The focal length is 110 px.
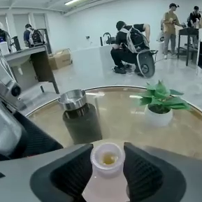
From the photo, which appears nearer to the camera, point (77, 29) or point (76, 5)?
point (76, 5)

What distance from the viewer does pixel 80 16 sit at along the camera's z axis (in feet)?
14.799

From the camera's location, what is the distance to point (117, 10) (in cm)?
372.7

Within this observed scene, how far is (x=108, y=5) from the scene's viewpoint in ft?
12.317

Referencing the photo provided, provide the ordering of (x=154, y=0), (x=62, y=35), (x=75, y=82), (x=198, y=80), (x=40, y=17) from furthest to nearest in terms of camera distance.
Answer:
(x=62, y=35), (x=40, y=17), (x=154, y=0), (x=75, y=82), (x=198, y=80)

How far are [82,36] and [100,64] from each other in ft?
13.993

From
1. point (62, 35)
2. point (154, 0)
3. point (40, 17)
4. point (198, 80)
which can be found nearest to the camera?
point (198, 80)

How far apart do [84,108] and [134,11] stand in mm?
5202

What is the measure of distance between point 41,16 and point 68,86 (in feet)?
15.315

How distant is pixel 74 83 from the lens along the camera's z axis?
1.998 meters

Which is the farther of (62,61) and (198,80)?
(62,61)

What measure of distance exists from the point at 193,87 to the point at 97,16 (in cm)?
516.8

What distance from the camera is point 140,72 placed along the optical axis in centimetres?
184.9

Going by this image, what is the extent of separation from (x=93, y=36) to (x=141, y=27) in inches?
161.28

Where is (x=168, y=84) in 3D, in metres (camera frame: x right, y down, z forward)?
(0.961, -0.228, 1.335)

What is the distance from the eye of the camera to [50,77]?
5.084 ft

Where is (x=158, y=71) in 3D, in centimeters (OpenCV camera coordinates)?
(112.3, -55.8, 182.3)

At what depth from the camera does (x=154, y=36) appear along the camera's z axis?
376.4cm

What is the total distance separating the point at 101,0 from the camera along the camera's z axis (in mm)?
3490

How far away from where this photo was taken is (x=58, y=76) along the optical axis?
274.0 cm

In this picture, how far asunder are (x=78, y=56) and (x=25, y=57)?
1144mm

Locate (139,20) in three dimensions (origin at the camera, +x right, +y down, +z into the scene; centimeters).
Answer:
(163.4, -346.3, 364.1)

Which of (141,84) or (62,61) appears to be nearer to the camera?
(141,84)
